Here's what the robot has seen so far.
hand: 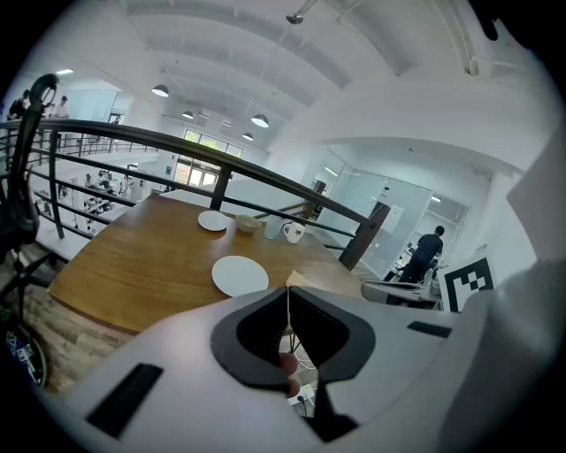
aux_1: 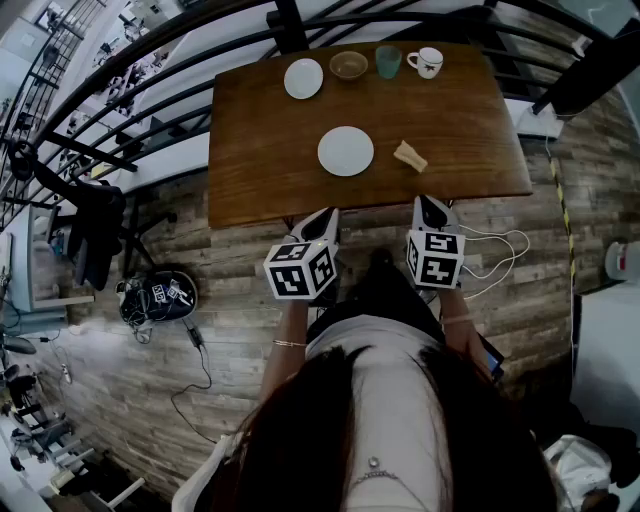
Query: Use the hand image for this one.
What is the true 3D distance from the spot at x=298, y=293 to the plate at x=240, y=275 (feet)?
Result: 1.0 feet
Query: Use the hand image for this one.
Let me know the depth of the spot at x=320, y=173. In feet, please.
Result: 12.5 feet
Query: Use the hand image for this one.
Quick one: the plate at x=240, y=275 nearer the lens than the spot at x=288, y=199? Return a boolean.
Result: true
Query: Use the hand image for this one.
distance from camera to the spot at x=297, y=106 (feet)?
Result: 9.8 feet
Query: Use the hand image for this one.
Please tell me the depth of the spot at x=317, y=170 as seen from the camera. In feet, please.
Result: 11.6 feet
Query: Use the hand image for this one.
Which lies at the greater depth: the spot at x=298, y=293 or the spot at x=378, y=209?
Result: the spot at x=378, y=209
